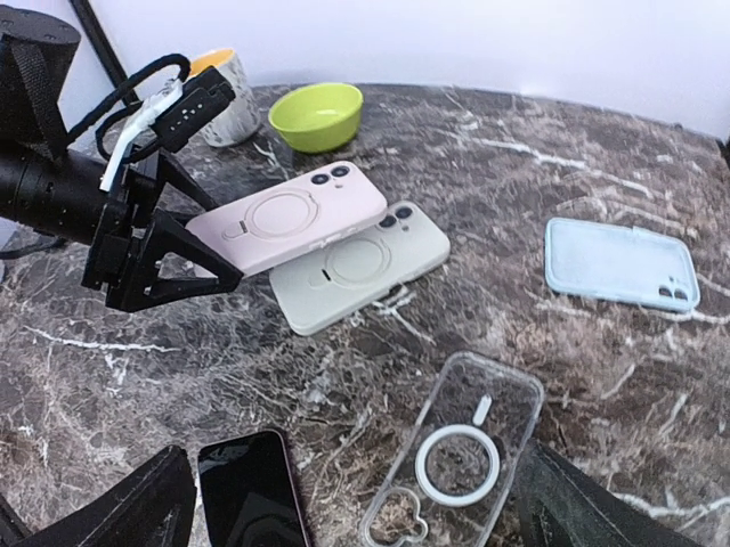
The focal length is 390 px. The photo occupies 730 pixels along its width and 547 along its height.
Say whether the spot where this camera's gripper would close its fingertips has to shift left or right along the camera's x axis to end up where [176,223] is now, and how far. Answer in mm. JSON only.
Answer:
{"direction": "left", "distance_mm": 101}

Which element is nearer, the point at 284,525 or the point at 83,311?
the point at 284,525

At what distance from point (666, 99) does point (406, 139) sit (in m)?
0.404

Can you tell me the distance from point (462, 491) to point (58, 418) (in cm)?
37.4

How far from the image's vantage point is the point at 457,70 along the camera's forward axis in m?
0.514

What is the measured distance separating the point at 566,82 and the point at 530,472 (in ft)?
1.833

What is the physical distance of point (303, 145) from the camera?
42.5 cm

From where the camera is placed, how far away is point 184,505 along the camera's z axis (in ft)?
0.287

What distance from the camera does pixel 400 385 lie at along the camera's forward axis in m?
0.272

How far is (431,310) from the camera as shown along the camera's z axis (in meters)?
0.304

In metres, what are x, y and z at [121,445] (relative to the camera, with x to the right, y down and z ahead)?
(-0.200, 0.147, 0.274)

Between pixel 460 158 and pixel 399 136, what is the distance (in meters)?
0.085

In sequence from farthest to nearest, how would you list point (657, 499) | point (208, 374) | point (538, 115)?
1. point (538, 115)
2. point (208, 374)
3. point (657, 499)

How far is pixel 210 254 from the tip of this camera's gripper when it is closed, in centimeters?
16.9

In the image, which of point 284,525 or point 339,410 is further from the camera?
point 339,410

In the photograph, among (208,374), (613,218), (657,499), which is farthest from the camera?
(613,218)

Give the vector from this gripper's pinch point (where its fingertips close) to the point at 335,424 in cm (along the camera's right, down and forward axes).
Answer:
(-1.3, 5.4, 16.9)

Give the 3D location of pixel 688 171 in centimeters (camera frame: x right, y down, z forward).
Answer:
(40.7, -12.5, 34.3)

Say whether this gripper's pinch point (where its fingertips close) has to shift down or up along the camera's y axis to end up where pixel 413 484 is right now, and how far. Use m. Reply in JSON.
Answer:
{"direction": "down", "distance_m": 0.086}

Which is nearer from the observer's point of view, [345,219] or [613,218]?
[345,219]

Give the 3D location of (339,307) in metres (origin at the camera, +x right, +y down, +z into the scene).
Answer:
(-0.012, 0.026, 0.307)

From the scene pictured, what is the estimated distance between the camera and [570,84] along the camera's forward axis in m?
0.458

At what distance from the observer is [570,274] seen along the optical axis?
0.294 metres

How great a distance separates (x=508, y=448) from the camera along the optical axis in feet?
0.756

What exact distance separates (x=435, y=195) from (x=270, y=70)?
0.438m

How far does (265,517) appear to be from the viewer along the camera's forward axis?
0.224m

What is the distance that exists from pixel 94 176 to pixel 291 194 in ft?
0.488
